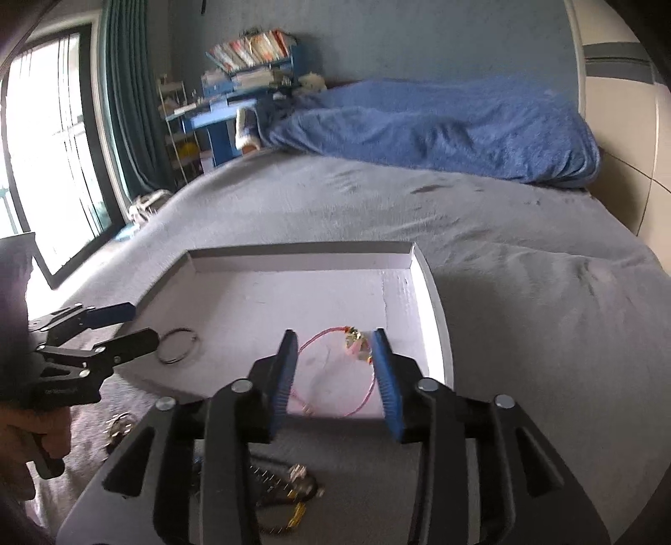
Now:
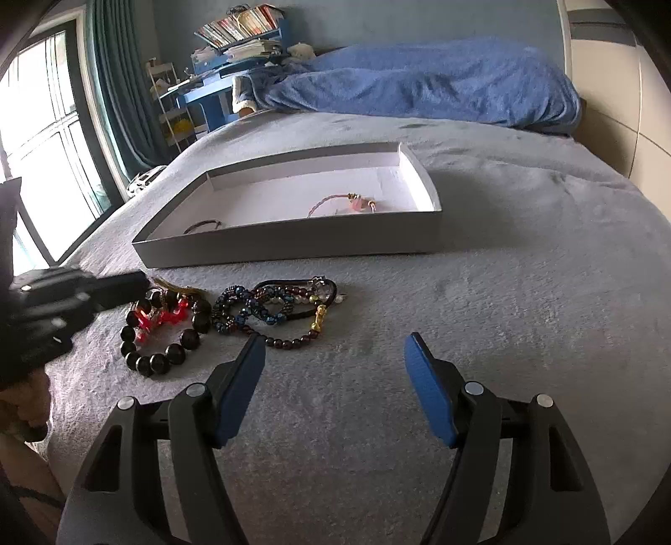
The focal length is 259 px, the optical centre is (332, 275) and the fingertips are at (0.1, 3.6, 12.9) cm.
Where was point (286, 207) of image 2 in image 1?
[271, 325]
